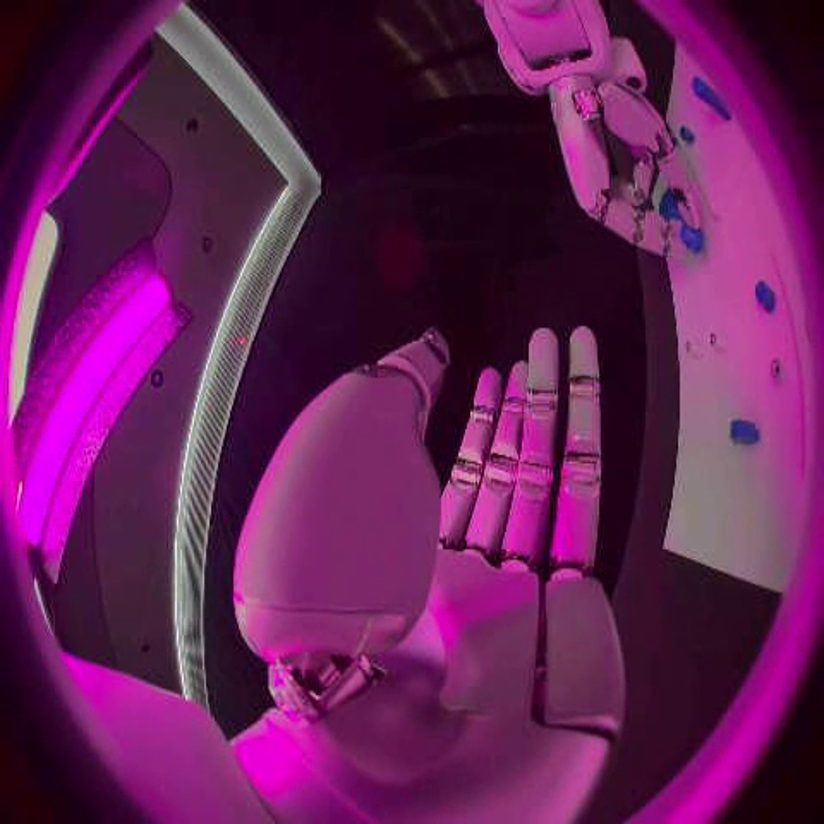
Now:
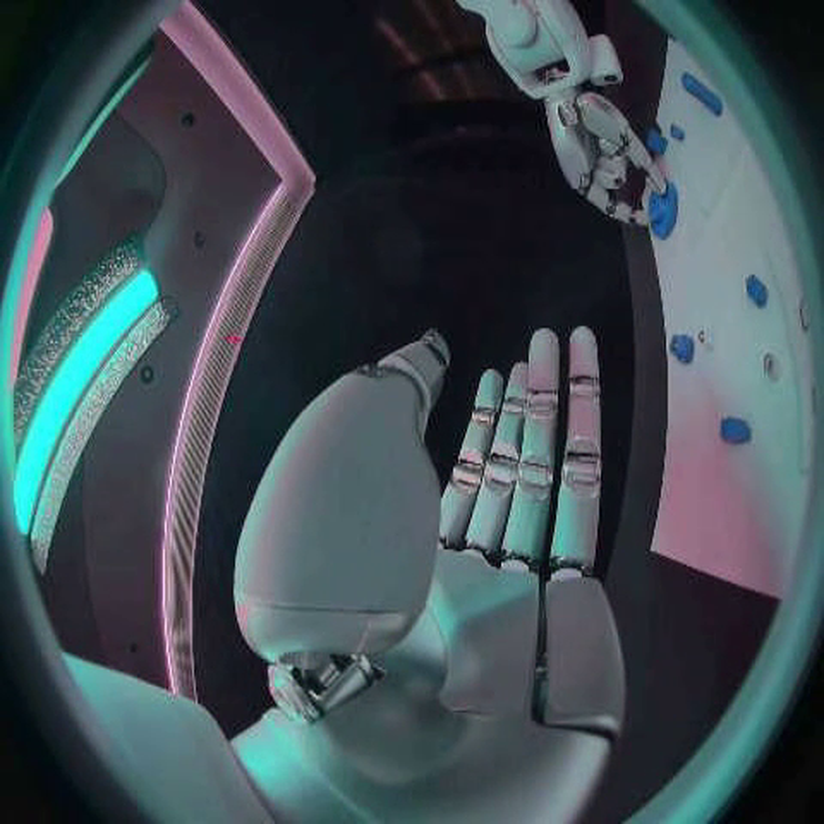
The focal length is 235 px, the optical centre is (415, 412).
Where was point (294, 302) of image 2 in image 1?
[302, 304]
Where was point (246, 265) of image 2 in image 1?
[253, 267]
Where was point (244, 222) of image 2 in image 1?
[251, 225]
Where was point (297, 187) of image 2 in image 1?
[303, 189]
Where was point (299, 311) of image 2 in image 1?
[308, 312]
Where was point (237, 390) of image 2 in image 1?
[247, 391]
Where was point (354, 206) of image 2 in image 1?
[360, 207]
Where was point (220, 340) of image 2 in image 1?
[229, 343]
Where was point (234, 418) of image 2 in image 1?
[244, 419]
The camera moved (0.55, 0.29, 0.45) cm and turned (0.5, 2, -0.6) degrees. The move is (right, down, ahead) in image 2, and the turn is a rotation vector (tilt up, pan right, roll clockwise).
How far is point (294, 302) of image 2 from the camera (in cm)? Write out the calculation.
Same point in image 1: (302, 304)
Lens distortion: too large to triangulate
Estimated depth: about 81.4 cm
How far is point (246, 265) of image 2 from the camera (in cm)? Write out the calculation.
Same point in image 1: (253, 267)
Lens distortion: too large to triangulate
Estimated depth: about 89.9 cm
